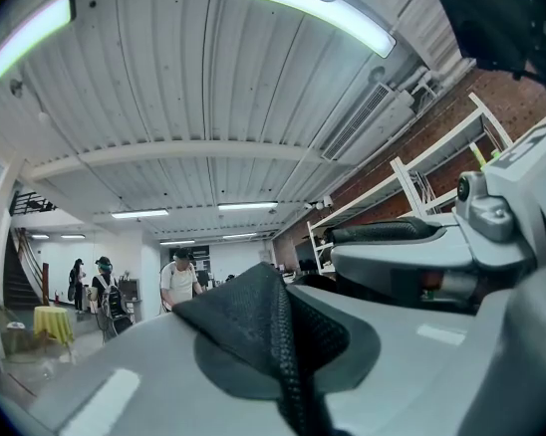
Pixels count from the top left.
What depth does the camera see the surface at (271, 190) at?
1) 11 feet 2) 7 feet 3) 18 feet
1)
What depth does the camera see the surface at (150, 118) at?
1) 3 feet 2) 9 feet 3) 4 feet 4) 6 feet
3)
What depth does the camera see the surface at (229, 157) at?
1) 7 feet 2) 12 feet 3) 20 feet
1)
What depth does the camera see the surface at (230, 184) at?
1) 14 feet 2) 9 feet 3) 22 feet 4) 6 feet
2)
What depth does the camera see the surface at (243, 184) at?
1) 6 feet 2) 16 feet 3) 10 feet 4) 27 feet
3)
